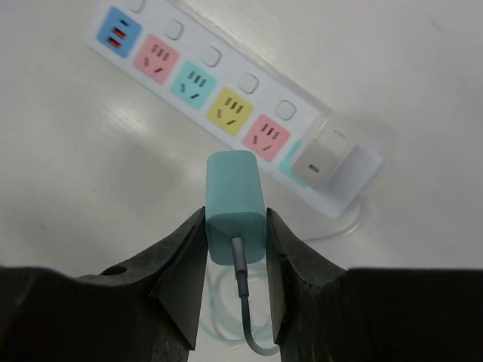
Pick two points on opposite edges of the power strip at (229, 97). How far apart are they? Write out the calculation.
Actual size ~ 7.5 cm
Edges: (207, 130), (254, 63)
Size in pixels = sqrt((254 - 207)**2 + (130 - 63)**2) = 82 px
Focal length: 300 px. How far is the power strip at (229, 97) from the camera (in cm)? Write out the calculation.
Distance = focal length * actual size / size in pixels = 300 * 7.5 / 82 = 27.4 cm
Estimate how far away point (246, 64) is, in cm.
26.6
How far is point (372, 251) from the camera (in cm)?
32.1
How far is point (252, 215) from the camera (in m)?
0.13
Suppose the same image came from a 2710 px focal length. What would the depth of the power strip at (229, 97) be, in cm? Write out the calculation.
Distance = focal length * actual size / size in pixels = 2710 * 7.5 / 82 = 247.9 cm
